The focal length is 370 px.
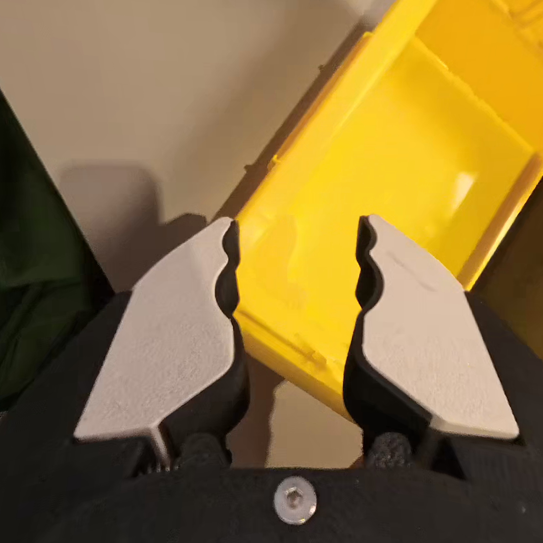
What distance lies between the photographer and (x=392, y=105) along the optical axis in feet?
0.713

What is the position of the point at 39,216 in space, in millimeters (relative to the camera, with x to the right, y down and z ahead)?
(-162, -42, 277)

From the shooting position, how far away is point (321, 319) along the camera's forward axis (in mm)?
225

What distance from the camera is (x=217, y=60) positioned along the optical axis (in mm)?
205

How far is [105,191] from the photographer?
0.670 ft

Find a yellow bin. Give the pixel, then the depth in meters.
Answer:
[410,139], 0.221 meters

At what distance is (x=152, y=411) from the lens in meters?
0.069

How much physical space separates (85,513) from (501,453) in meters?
0.061

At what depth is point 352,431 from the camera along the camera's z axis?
239mm

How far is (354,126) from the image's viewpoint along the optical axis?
0.706 feet

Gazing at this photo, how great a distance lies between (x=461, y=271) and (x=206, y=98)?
19.5 cm

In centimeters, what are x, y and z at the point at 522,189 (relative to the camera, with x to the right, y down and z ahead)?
(17.5, -5.8, 23.5)

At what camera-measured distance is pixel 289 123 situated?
21.4 cm
